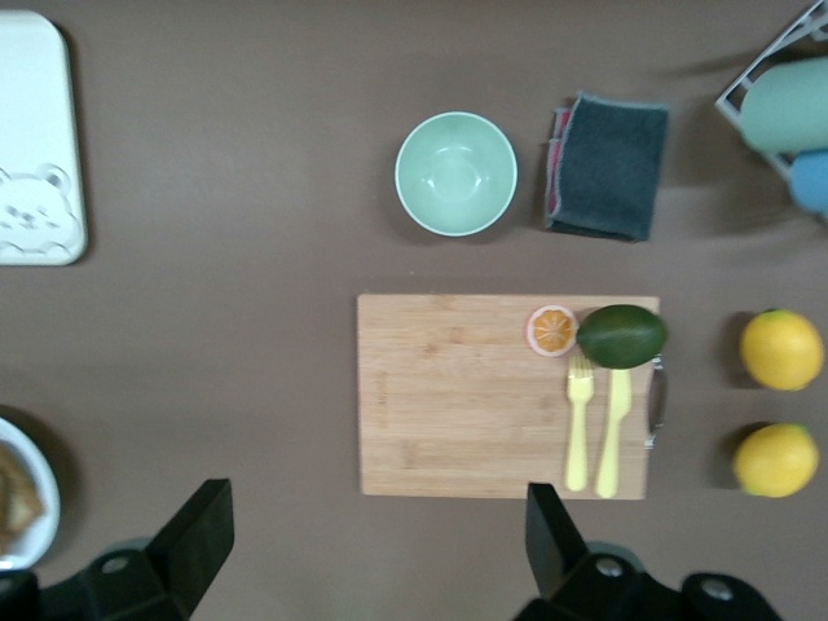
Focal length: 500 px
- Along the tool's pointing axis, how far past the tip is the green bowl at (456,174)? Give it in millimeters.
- Approx. 393 mm.
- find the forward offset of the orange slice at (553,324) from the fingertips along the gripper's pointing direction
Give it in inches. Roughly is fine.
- 15 in in the pointing direction.
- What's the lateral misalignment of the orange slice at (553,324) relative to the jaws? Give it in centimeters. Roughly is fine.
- Looks like 16 cm to the right.
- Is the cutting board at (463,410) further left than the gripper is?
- no
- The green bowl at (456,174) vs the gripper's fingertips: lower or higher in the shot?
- In the shot, the green bowl at (456,174) appears higher than the gripper's fingertips.
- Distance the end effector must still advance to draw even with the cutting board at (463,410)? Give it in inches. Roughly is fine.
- Approximately 16 in.
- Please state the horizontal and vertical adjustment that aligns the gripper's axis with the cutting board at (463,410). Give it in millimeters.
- The gripper should go 68 mm to the right and 99 mm down.
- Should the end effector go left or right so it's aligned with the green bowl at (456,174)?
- I'm going with right.
